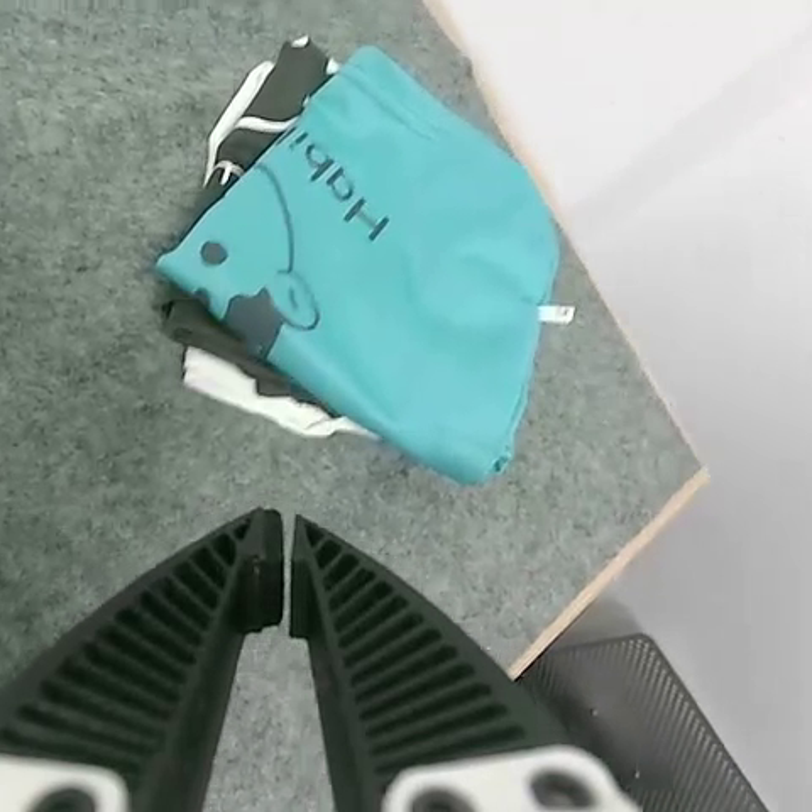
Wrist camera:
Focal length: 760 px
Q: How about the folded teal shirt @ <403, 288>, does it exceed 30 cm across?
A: no
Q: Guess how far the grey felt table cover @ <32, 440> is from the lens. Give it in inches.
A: 10.6 in
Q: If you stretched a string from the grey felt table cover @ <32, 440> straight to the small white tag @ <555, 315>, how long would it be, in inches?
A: 8.4 in
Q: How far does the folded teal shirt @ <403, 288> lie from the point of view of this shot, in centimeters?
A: 31.0 cm
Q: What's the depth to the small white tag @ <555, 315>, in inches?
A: 12.7 in
